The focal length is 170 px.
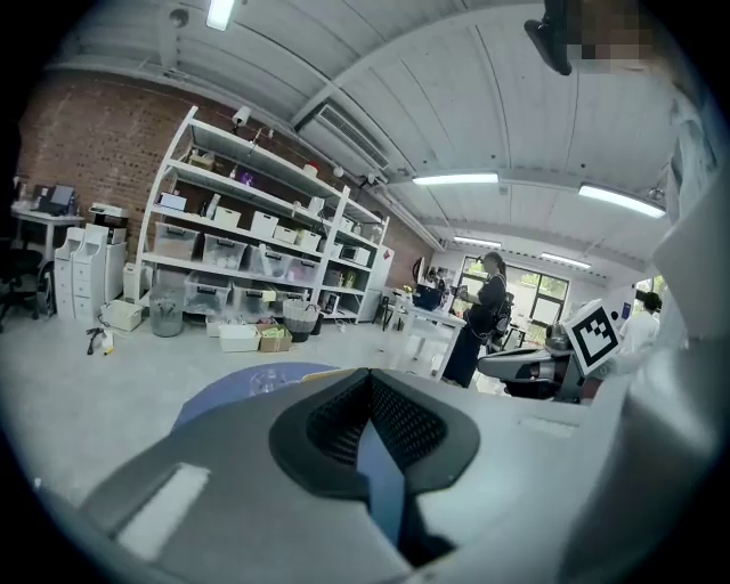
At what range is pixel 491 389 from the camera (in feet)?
5.853

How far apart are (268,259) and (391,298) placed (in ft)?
8.559

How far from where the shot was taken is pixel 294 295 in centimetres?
195.7

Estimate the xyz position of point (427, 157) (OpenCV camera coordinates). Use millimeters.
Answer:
(878, -1902, 2123)

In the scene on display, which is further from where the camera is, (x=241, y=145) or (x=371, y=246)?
(x=371, y=246)

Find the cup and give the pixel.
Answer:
[264,380]

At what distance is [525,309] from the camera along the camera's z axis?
3.888 m

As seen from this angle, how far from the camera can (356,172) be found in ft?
8.606

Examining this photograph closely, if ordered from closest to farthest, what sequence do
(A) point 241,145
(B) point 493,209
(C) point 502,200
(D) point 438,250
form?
(A) point 241,145, (C) point 502,200, (B) point 493,209, (D) point 438,250

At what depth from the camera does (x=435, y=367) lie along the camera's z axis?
6.875 ft

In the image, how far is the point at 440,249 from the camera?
509.3 centimetres

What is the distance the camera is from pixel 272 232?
1622 millimetres

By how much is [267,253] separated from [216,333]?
35.11 inches

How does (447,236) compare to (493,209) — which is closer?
(493,209)

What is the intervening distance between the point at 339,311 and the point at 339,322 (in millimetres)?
176

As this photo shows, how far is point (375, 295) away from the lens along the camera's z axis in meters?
3.250

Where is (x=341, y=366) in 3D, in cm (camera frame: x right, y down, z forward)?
(-25.1, 78.0, 158.6)

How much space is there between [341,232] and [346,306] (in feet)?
4.723
